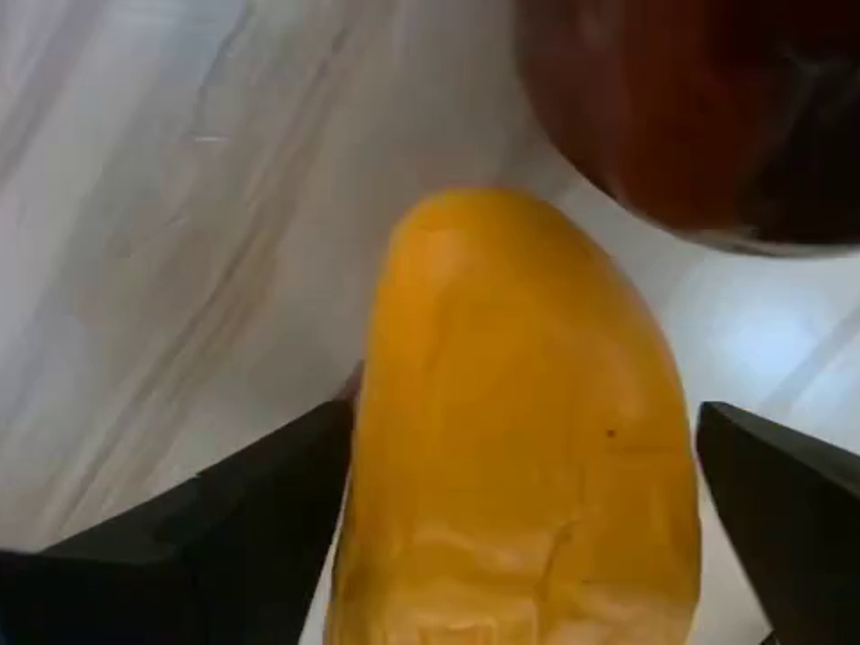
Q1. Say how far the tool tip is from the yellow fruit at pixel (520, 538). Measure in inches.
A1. 1.2 in

